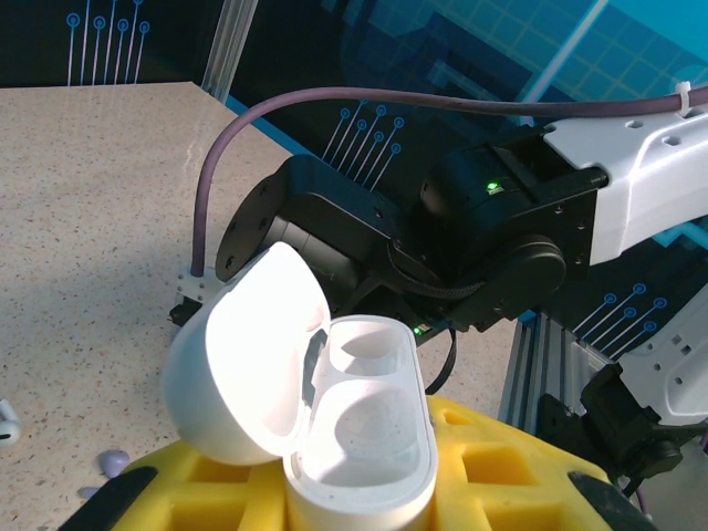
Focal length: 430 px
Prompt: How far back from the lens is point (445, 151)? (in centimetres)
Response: It's roughly 70.7 cm from the lens.

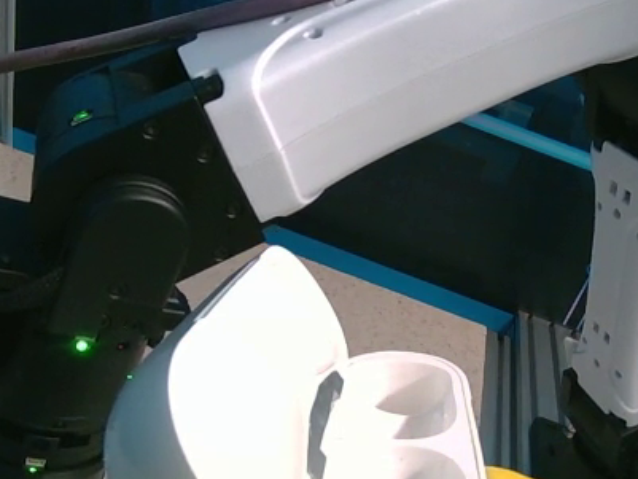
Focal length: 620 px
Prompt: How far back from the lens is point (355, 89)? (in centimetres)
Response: It's roughly 21.0 cm from the lens.

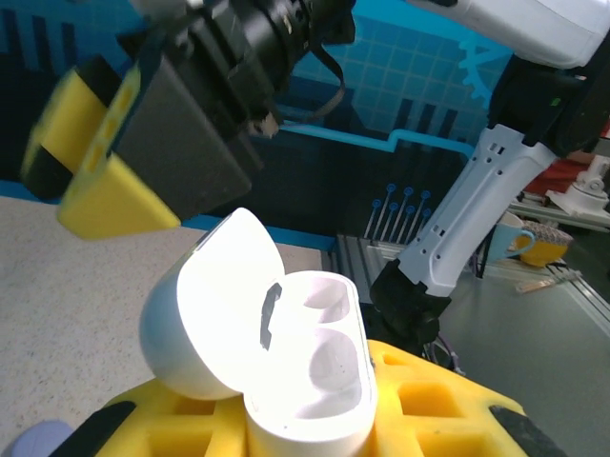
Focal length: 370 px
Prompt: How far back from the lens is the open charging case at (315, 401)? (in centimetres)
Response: It's roughly 6.1 cm from the lens.

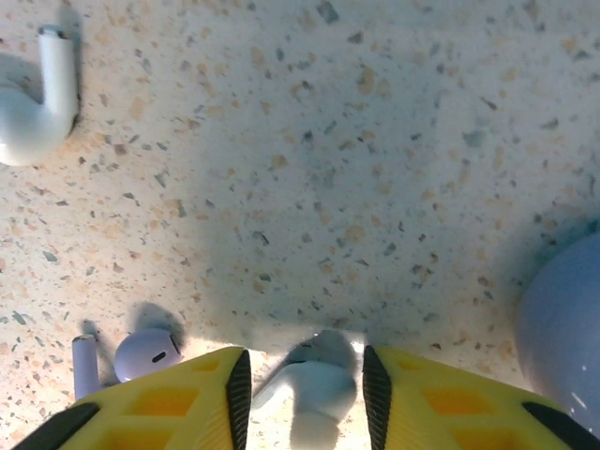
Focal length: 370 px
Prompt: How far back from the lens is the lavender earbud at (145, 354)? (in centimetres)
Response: It's roughly 9.6 cm from the lens.

